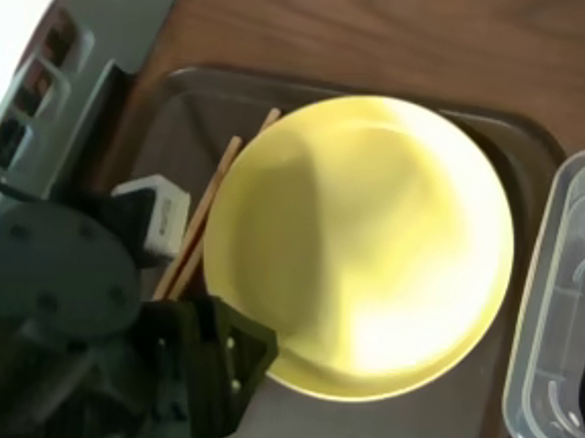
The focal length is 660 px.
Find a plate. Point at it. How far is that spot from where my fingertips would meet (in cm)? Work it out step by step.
Where the fingertips would meet: pixel (245, 384), depth ≈ 9.5 cm
Plate: pixel (359, 245), depth ≈ 40.9 cm
Ahead = object depth - fingertip depth = 40.9 - 9.5 = 31.4 cm
Right of the fingertips ≈ 7.0 cm
Down from the fingertips ≈ 2.9 cm
Distance = √(ahead² + right² + down²) = √(31.4² + 7.0² + 2.9²) = 32.3 cm
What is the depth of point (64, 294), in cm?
21.6
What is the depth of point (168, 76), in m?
0.510
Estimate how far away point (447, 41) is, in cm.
44.7
